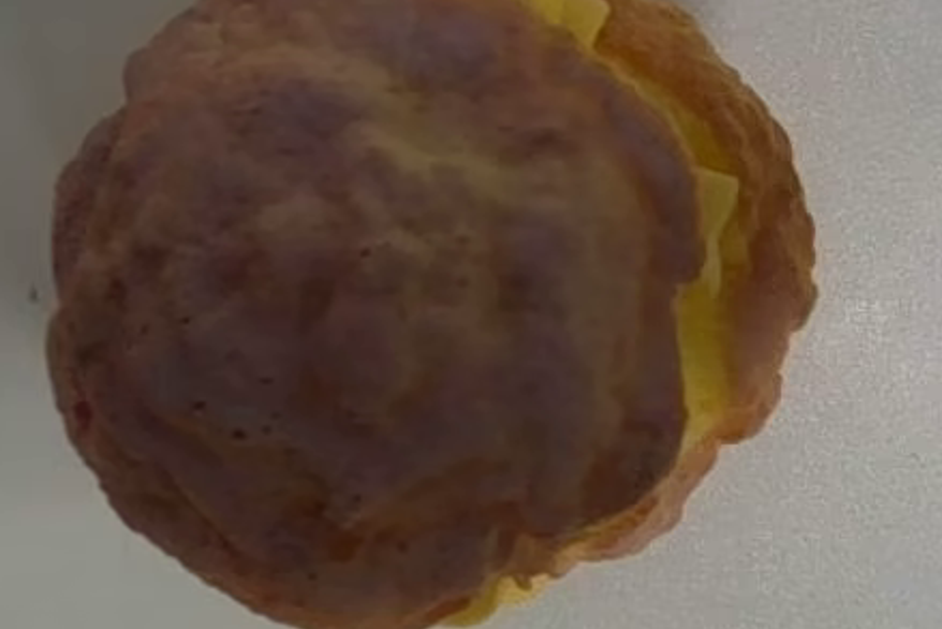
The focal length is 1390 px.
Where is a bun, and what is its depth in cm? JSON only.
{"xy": [428, 273], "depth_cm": 11.3}
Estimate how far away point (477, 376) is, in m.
0.116
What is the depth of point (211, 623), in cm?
18.8
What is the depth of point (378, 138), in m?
0.114
